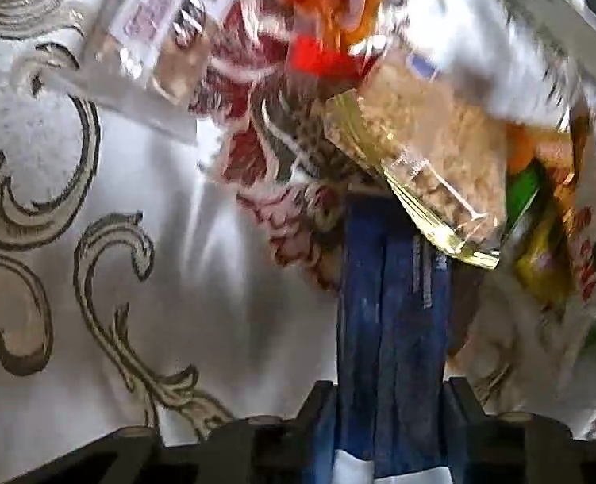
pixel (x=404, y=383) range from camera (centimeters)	14.3
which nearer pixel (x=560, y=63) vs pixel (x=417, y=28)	pixel (x=417, y=28)
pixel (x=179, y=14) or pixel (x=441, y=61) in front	pixel (x=179, y=14)
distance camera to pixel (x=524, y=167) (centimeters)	30.0
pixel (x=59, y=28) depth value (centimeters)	19.3
